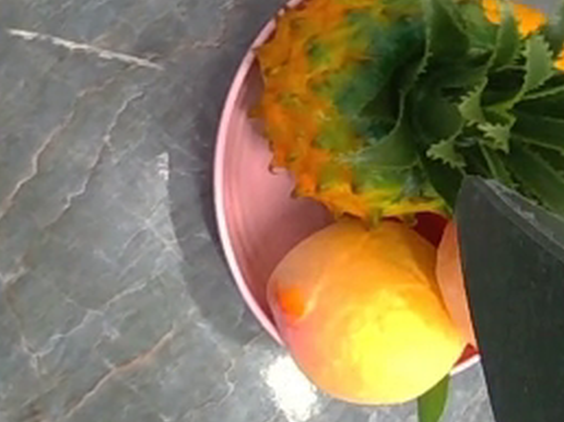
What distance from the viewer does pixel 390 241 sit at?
0.353 m

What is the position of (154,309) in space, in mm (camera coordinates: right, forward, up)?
(-57, 384, -42)

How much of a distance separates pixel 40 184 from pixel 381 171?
14.8 centimetres

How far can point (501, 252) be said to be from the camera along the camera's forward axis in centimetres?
13.1

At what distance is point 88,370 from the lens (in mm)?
373

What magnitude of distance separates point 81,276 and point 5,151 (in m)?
0.063

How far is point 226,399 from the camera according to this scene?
40.5 centimetres

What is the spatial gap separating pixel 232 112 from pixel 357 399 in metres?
0.129

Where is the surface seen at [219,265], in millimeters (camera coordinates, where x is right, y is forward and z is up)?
(-29, 396, -24)

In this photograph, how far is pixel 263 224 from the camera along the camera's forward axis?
388 mm

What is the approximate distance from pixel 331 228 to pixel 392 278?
36 mm

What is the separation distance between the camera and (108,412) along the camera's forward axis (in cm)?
38.0

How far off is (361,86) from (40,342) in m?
0.176

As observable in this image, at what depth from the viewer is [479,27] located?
30.3 centimetres

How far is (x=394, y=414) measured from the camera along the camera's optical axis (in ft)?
1.476

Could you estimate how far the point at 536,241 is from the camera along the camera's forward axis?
0.383ft

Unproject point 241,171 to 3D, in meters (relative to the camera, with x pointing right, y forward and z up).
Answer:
(-0.018, 0.381, 0.018)
